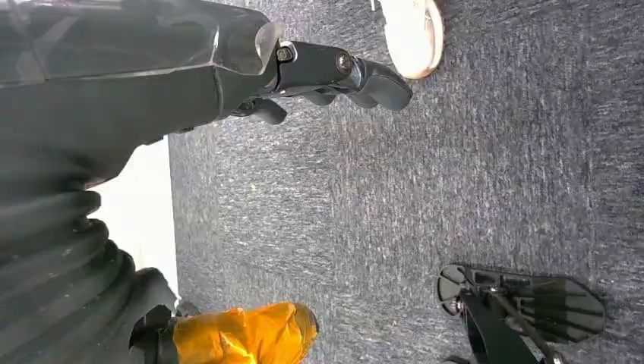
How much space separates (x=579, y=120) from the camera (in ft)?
1.386

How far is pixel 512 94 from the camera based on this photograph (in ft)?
1.536

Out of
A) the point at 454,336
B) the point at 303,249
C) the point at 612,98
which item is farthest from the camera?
the point at 303,249

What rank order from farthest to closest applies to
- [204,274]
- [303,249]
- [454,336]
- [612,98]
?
[204,274], [303,249], [454,336], [612,98]

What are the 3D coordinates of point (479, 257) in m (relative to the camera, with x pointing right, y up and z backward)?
(0.241, -0.117, -0.513)

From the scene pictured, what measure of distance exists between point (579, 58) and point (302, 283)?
66.4 centimetres

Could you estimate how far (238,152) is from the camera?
89.8cm

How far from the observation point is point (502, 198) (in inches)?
19.18

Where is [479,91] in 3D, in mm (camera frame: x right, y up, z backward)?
(233, 142, -497)

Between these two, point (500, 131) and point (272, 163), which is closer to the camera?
point (500, 131)

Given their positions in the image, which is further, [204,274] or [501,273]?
[204,274]

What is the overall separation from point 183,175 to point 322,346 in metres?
0.719

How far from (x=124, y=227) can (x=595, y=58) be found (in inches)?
49.36

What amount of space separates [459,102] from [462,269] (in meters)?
0.268

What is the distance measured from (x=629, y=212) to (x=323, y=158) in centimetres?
49.9

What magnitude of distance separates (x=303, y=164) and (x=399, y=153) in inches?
9.49

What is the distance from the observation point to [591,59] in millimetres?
410

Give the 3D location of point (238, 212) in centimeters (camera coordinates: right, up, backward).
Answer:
(-25.3, -8.2, -91.8)

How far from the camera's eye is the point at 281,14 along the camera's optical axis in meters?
0.758

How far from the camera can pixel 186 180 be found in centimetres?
108.9

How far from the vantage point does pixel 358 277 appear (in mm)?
668

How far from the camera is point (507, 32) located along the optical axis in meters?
0.468

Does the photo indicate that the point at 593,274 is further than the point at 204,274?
No
